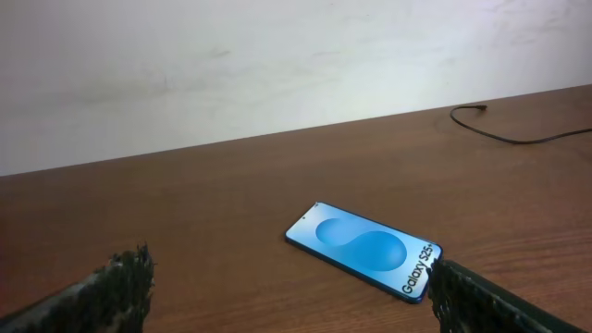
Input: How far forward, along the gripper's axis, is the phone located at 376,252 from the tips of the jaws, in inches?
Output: Approx. 6.8 in.
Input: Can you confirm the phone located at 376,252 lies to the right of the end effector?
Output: Yes.
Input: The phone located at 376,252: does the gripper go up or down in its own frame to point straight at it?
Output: Down.
